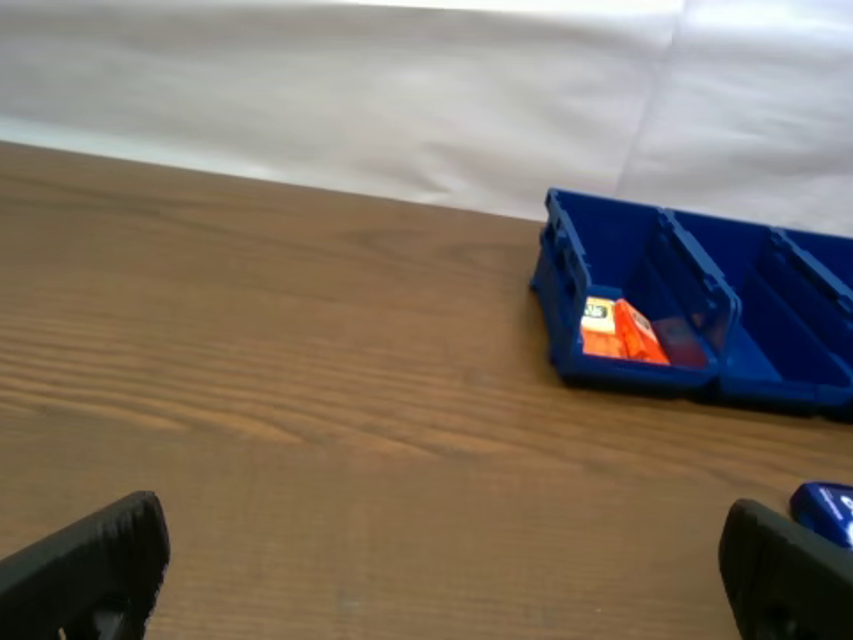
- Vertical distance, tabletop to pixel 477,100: 11.3 centimetres
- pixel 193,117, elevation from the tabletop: 5.2 centimetres
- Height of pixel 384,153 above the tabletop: 4.7 centimetres
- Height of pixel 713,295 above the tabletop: 7.4 centimetres
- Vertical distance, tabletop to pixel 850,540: 2.5 centimetres
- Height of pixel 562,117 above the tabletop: 11.0 centimetres
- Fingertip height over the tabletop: 15.8 centimetres
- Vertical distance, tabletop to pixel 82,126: 2.6 centimetres
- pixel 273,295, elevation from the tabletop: 0.0 centimetres
